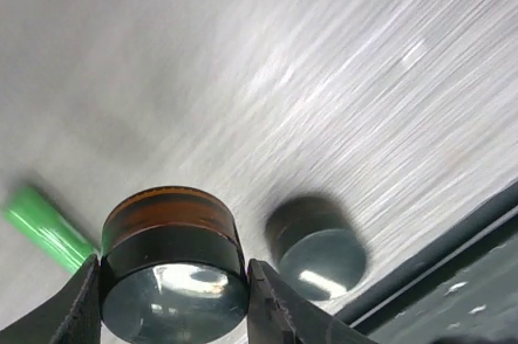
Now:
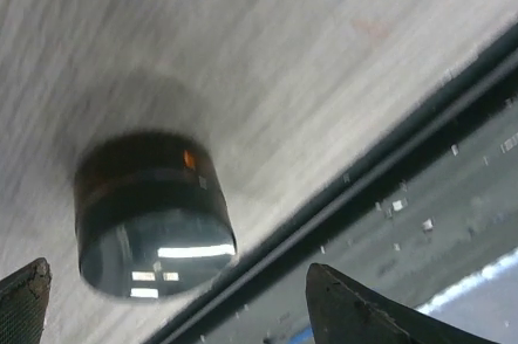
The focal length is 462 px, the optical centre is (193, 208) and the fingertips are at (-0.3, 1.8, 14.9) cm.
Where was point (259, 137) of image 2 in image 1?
[380, 213]
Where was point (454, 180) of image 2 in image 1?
[498, 273]
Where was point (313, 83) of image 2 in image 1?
[420, 182]
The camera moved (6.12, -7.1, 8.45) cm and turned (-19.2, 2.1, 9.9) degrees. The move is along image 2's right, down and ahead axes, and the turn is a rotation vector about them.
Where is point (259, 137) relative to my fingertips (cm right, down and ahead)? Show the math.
In image 1: (380, 213)
Lens distortion: small
Without the rotation = (380, 213) rotated by (19.2, -2.1, -9.9) degrees = (356, 21)
Shift in y = 21 - 137 = -116 px
Pixels from centre = 21 - 208 = -187 px
Depth = (focal length · move down - pixels from centre · move ahead) / shift = (462 · (-7.1) - (-187) · 8.45) / (-116) = (-3280.2 - (-1580.15)) / (-116) = -1700.05 / (-116) = 14.7 cm
Right of the camera = (x - centre x) · depth / focal length = (259 - 193) · 14.7 / 462 = 2.1 cm
Down from the camera = (y - centre y) · depth / focal length = (137 - 208) · 14.7 / 462 = -2.3 cm
From the fingertips = (right, down, depth) - fingertips = (2.1, -2.3, 14.7) - (-0.3, 1.8, 14.9) = (2.4, -4.1, -0.2) cm
Between the fingers? no
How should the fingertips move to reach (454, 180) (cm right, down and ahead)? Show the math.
In image 1: (498, 273)
Lens distortion: small
Without the rotation = (498, 273) rotated by (19.2, -2.1, -9.9) degrees = (476, 65)
Shift in y = 65 - 180 = -115 px
Pixels from centre = 65 - 208 = -143 px
Depth = (focal length · move down - pixels from centre · move ahead) / shift = (462 · (-7.1) - (-143) · 8.45) / (-115) = (-3280.2 - (-1208.35)) / (-115) = -2071.85 / (-115) = 18.0 cm
Right of the camera = (x - centre x) · depth / focal length = (454 - 193) · 18.0 / 462 = 10.2 cm
Down from the camera = (y - centre y) · depth / focal length = (180 - 208) · 18.0 / 462 = -1.1 cm
From the fingertips = (right, down, depth) - fingertips = (10.2, -1.1, 18.0) - (-0.3, 1.8, 14.9) = (10.5, -2.9, 3.1) cm
Between the fingers? no
